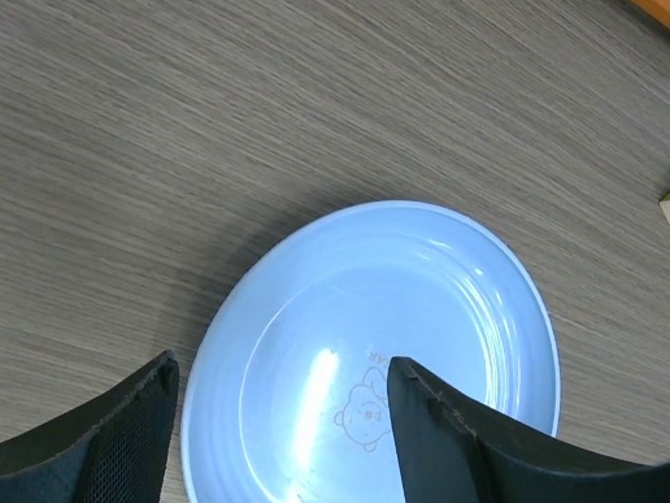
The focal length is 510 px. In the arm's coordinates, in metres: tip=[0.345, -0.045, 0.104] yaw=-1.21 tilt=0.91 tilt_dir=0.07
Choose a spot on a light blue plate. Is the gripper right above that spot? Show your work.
Light blue plate: at (292, 481)
Spot straight below the gripper: (230, 342)
Offset right in the picture ≈ 0.034 m
Offset up in the picture ≈ -0.071 m
Picture right, in the arm's axes = (cos(yaw), sin(yaw)) = (cos(-1.21), sin(-1.21)) = (0.353, -0.936)
Picture up, in the arm's axes = (-sin(yaw), cos(yaw)) = (0.936, 0.353)
Move = offset right × picture right + offset up × picture up = 0.034 × (0.353, -0.936) + (-0.071) × (0.936, 0.353) = (-0.054, -0.057) m
Goal = tip + move = (0.345, -0.045) + (-0.054, -0.057) = (0.291, -0.102) m
Distance to move = √((-0.054)² + (-0.057)²) = 0.079 m
Lined up (within 0.02 m)? 0.079 ≥ 0.02, so no
